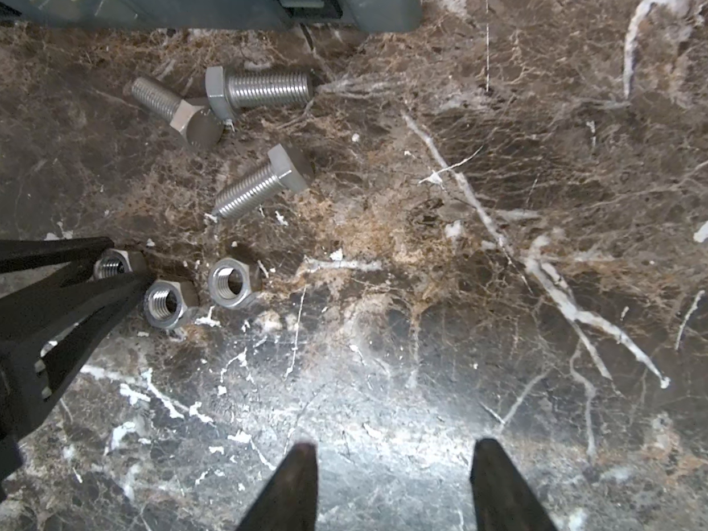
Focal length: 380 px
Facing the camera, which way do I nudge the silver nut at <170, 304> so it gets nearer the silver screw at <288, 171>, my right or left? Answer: left
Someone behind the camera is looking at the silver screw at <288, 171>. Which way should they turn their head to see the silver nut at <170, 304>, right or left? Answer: left
